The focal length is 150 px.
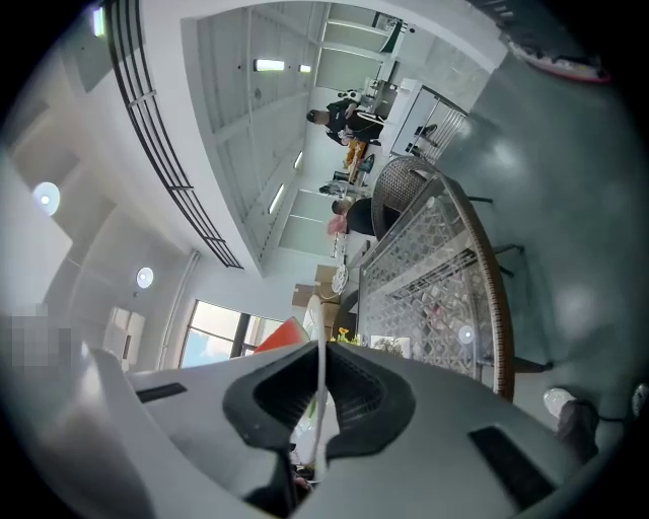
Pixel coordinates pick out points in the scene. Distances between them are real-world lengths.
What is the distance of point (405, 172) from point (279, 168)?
4.482m

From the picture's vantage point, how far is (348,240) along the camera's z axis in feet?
16.242

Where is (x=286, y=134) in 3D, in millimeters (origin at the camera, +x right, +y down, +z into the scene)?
(-1131, -3819, 3669)

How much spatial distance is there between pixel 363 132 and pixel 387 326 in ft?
7.112

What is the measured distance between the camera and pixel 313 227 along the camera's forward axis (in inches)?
211.69

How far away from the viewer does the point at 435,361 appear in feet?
0.825

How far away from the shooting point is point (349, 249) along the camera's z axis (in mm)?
4681

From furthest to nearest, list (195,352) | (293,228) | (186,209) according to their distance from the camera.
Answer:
(293,228) → (195,352) → (186,209)

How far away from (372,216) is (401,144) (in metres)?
0.929

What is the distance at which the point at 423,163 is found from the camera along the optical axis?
0.451 m

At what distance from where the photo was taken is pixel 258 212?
3.276 m

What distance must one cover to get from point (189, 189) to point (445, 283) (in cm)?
306.8

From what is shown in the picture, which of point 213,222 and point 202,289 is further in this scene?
point 202,289

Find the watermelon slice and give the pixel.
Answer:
(278, 338)

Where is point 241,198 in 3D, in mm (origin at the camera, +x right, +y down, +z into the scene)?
(-1611, -1276, 2641)

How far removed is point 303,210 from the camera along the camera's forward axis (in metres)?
5.617

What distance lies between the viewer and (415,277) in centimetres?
39.1

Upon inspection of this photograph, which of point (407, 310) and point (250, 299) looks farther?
point (250, 299)
